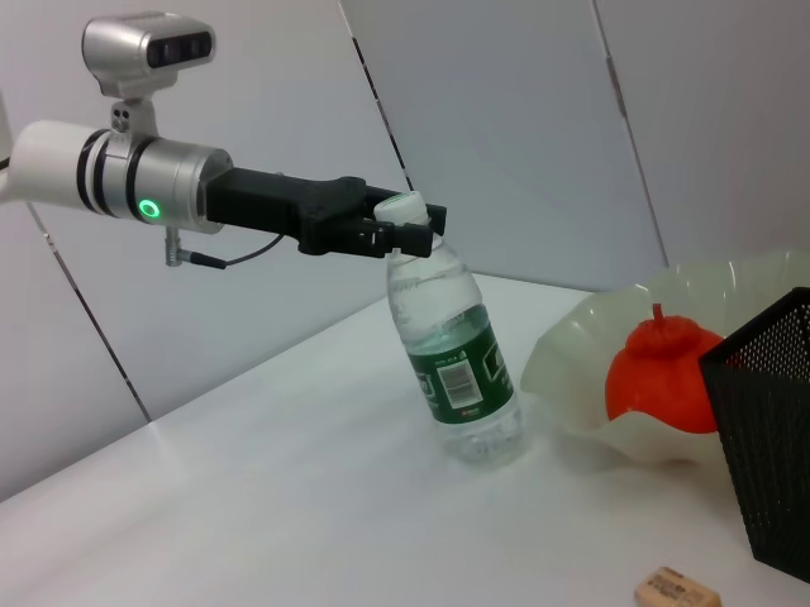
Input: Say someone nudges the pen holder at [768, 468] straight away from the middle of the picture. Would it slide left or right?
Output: right
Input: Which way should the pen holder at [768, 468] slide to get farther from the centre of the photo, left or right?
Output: right
